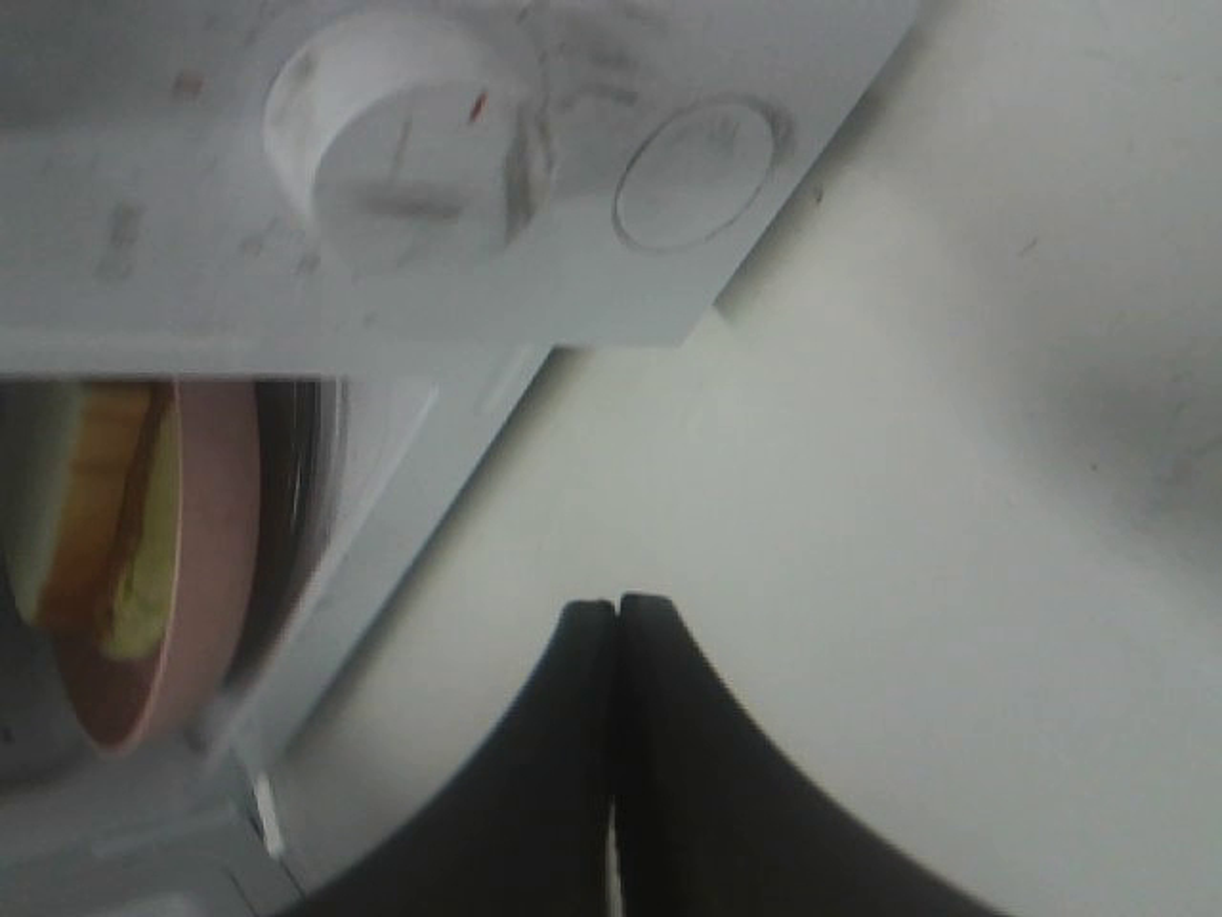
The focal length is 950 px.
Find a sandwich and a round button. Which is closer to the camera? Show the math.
Sandwich: pixel (86, 505), depth ≈ 34.9 cm
Round button: pixel (701, 172), depth ≈ 18.0 cm
Depths: 18.0 < 34.9
Closer to the camera: round button
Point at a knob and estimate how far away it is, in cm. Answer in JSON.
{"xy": [405, 134], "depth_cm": 12.1}
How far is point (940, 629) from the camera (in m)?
0.197
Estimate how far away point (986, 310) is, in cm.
18.8
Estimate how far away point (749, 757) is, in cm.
8.0
